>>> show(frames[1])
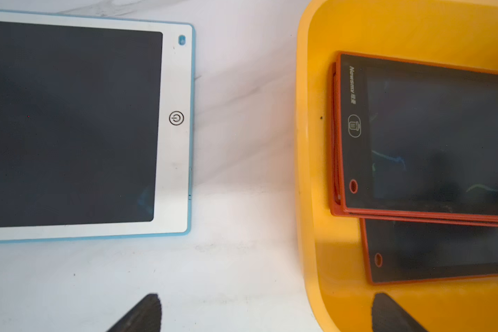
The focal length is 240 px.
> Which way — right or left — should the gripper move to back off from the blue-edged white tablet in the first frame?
Right
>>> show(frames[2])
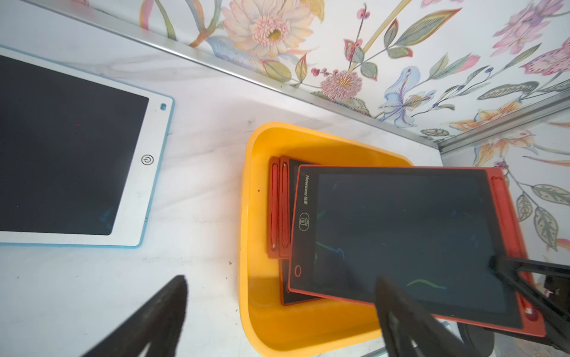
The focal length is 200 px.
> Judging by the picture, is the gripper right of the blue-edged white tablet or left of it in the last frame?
Right
